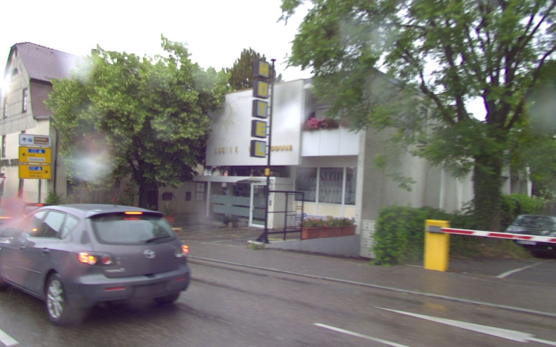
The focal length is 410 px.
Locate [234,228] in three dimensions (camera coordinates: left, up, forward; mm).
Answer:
(2177, -2703, 20037)

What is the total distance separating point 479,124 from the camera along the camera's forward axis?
12590mm

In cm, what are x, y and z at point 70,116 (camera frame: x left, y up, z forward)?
(1099, 294, 2089)

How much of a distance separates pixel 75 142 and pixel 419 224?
17.6 m

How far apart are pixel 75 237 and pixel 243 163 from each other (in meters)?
17.1

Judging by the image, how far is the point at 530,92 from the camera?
13.2 meters

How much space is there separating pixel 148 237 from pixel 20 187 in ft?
94.2

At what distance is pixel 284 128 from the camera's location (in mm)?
19973

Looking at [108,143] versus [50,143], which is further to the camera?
[50,143]

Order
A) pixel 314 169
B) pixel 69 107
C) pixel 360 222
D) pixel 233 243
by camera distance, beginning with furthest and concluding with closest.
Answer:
1. pixel 314 169
2. pixel 69 107
3. pixel 360 222
4. pixel 233 243

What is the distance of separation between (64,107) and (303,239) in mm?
14488

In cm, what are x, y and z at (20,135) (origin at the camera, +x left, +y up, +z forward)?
(1899, 275, 2867)

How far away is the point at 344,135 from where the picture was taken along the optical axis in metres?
17.9

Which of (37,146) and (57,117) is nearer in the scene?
(57,117)

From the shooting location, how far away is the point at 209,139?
23234mm

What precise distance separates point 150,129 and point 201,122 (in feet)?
8.70

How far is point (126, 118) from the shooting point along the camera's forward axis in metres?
19.3

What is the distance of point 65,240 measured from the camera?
4791 mm

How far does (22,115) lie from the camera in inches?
1113

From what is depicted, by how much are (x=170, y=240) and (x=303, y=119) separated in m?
14.9

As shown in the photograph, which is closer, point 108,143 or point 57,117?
point 108,143

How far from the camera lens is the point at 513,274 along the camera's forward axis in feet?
27.1

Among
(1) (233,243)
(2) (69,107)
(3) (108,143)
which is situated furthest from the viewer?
(2) (69,107)
